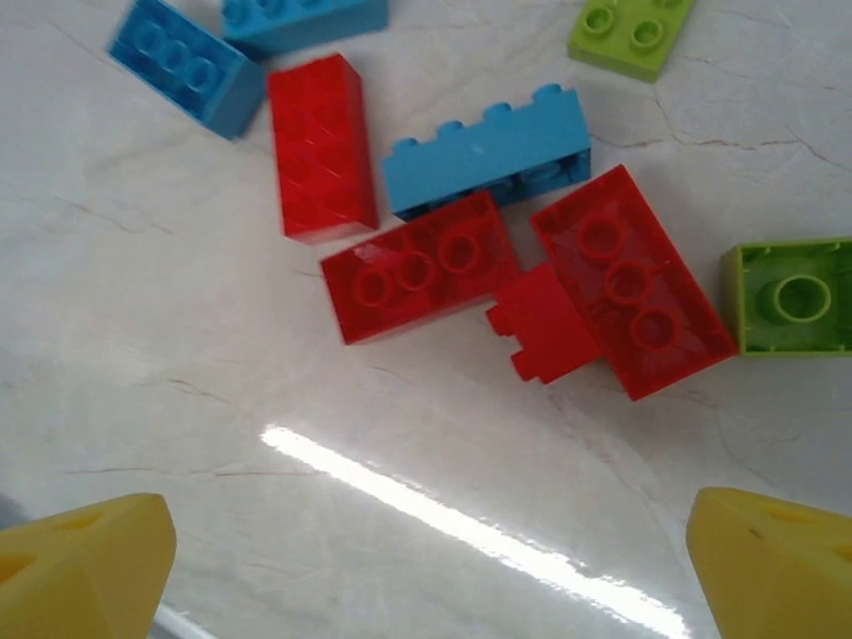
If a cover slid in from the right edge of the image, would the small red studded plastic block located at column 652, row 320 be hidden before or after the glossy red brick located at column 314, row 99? before
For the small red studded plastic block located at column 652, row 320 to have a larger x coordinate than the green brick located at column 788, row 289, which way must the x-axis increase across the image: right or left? left
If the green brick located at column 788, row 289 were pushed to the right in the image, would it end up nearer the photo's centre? no
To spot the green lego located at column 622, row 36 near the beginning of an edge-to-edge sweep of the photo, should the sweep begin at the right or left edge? right
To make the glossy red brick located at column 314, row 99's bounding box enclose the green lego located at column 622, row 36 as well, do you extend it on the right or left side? right
